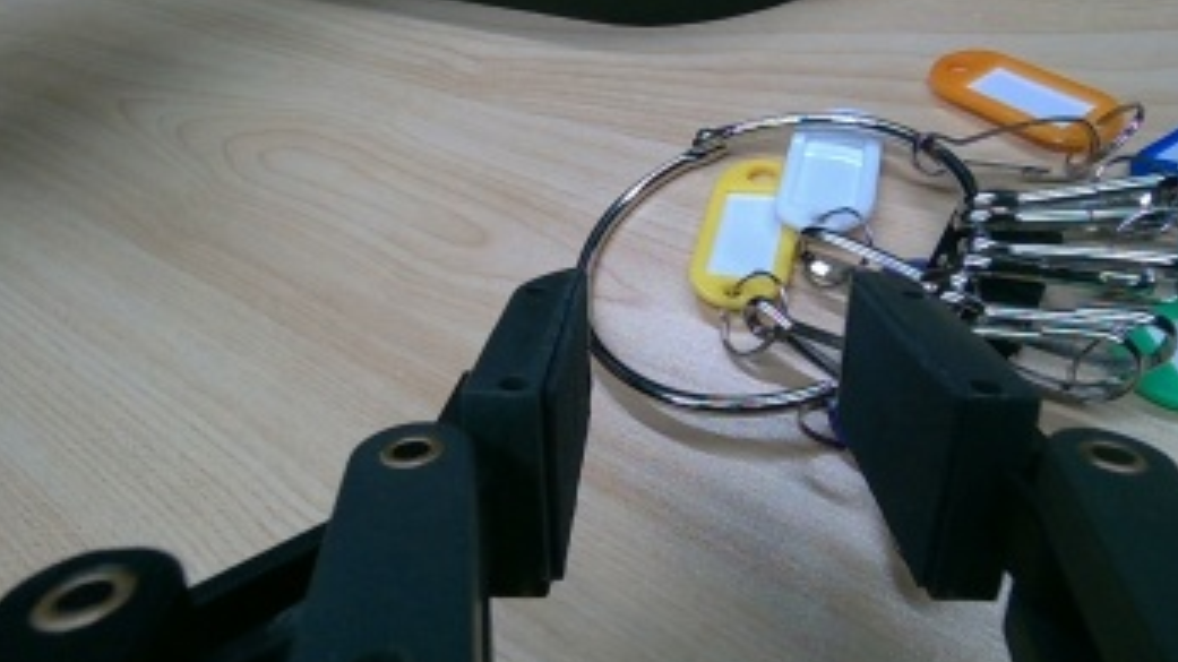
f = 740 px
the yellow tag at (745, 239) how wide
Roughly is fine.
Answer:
The yellow tag at (745, 239): about 2cm.
